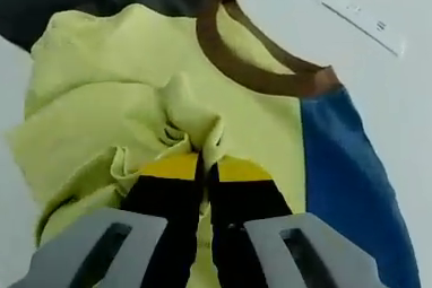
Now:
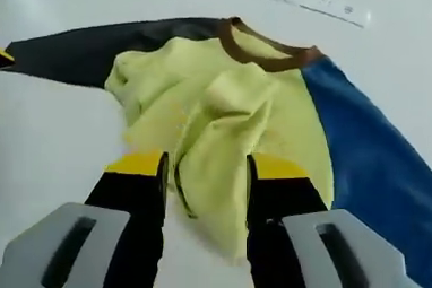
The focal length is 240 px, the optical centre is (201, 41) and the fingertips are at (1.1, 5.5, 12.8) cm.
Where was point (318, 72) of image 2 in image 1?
[324, 110]
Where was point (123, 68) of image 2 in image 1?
[53, 32]
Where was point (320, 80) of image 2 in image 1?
[324, 124]
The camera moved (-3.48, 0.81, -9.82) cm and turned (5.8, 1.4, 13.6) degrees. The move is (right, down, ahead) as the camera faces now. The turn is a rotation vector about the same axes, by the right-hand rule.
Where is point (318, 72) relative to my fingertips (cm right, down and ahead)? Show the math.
In image 1: (324, 110)
Lens distortion: large, but it mostly cancels out here
Corrected for the turn = (324, 110) rotated by (-5.8, -1.4, -13.6) degrees = (336, 105)
Parallax in y = 105 - 72 = 33 px
Pixels from centre = 105 - 41 = 64 px
Depth = (focal length * move down - pixels from centre * move ahead) / parallax = (240 * 0.81 - 64 * (-9.82)) / 33 = (194.4 - (-628.48)) / 33 = 822.88 / 33 = 24.9 cm
Right of the camera ~ 13.2 cm
Down from the camera ~ 3.5 cm
Offset = (right, down, depth) - fingertips = (13.2, 3.5, 24.9) - (1.1, 5.5, 12.8) = (12.1, -2.0, 12.1) cm
Is that point where the fingertips would close? no
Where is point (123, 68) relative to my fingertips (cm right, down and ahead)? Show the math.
In image 1: (53, 32)
Lens distortion: too large to triangulate
Depth ~ 26.9 cm
Right of the camera ~ -9.1 cm
Down from the camera ~ 3.1 cm
Offset = (right, down, depth) - fingertips = (-9.1, 3.1, 26.9) - (1.1, 5.5, 12.8) = (-10.2, -2.4, 14.1) cm
Is that point where the fingertips would close? no
